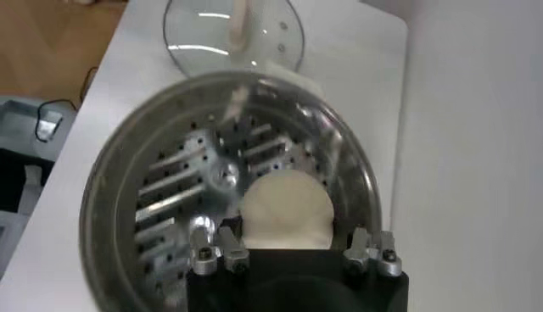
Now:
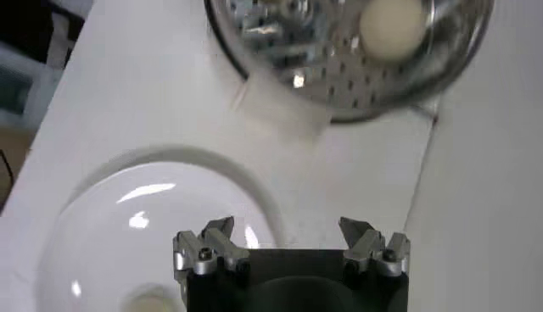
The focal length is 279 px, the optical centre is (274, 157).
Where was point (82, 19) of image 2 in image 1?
[55, 163]
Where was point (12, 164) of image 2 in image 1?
out of view
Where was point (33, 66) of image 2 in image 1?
[5, 216]
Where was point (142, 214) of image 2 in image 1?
out of view
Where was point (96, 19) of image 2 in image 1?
[34, 229]
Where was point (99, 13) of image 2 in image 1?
[38, 222]
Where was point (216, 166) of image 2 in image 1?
out of view
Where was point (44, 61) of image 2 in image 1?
[16, 211]
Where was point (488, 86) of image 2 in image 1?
[422, 235]
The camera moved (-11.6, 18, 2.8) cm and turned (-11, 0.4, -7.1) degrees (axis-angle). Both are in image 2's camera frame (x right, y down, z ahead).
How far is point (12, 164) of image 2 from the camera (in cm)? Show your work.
Same point in image 1: out of view, so can't triangulate
Depth by eye ~ 90.2 cm
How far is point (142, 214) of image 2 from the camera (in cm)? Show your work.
Same point in image 1: out of view, so can't triangulate
Depth by eye ~ 39.9 cm
